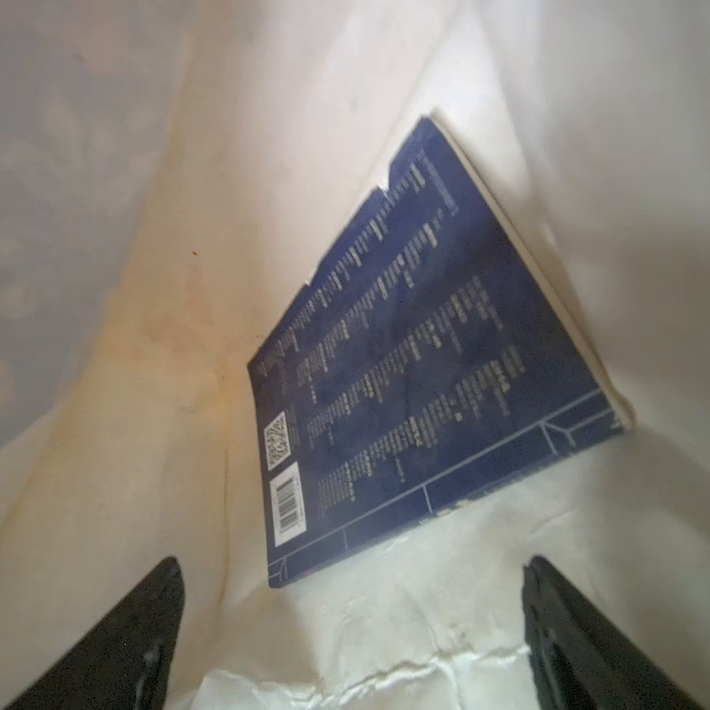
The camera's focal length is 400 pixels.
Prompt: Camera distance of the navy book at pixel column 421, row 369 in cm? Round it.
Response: 15 cm.

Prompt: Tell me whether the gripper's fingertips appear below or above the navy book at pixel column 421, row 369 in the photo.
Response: Below.

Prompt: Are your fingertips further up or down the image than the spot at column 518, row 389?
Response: Down.

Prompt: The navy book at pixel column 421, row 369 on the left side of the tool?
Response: Nope.

